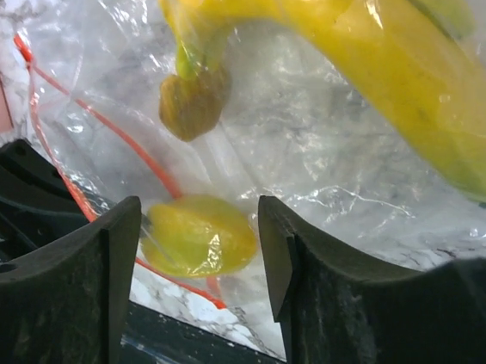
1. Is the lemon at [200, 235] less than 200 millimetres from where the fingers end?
Yes
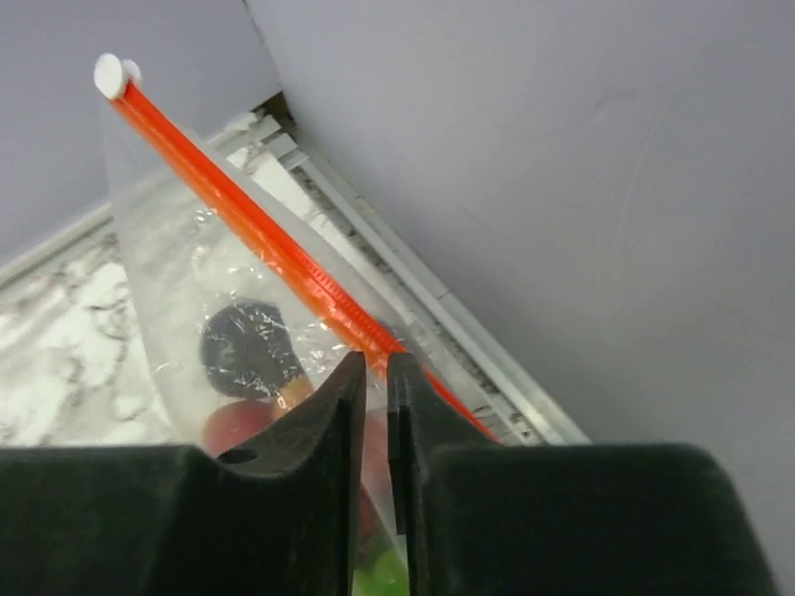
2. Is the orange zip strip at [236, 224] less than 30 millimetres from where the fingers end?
No
